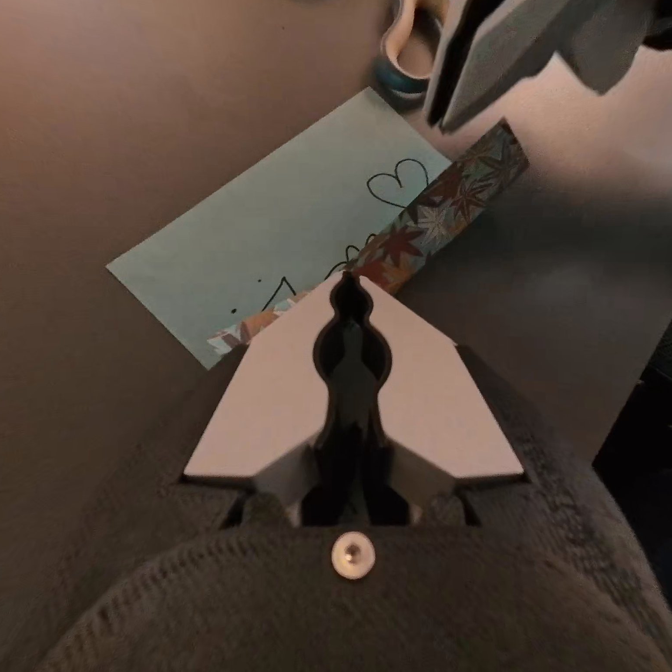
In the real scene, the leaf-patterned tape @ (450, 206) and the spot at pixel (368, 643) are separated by 0.143 metres, point to point.
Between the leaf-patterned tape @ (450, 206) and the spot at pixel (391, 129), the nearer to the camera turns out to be the leaf-patterned tape @ (450, 206).
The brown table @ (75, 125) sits 0.152 metres from the camera.
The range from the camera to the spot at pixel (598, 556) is 0.053 metres.
